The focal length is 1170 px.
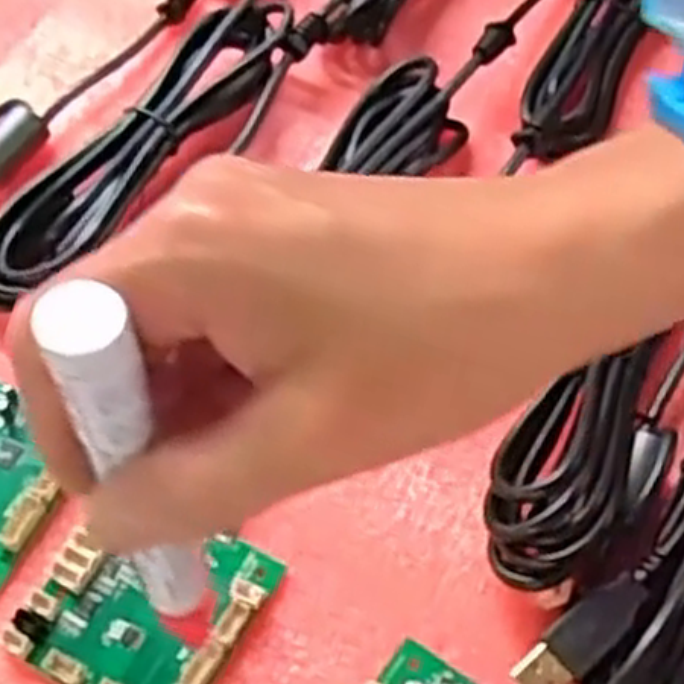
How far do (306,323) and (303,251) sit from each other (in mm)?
12

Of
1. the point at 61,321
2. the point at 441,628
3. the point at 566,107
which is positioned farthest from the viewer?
the point at 566,107

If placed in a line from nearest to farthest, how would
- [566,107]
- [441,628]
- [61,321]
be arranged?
1. [61,321]
2. [441,628]
3. [566,107]

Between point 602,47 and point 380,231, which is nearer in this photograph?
point 380,231

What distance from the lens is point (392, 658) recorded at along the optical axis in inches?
12.63

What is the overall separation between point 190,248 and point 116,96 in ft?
0.912

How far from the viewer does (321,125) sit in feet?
1.417

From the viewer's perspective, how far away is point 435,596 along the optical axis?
0.330 m

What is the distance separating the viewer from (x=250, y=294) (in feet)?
0.625

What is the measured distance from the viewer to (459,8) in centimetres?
47.0

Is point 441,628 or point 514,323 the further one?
point 441,628

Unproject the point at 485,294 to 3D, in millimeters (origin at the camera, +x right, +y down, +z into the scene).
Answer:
(24, -8, 193)

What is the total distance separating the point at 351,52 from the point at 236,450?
0.285 meters

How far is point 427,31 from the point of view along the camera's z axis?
18.29 inches

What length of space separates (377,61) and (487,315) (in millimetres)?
278

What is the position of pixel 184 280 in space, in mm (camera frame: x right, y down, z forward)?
(-26, -10, 192)

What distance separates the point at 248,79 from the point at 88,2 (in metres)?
0.095

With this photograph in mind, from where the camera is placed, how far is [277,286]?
0.190 m

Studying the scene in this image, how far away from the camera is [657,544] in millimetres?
324

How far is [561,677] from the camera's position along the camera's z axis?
1.000 ft

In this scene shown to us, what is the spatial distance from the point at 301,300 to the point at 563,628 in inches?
6.24

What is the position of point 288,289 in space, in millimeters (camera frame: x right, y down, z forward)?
(-9, -9, 191)
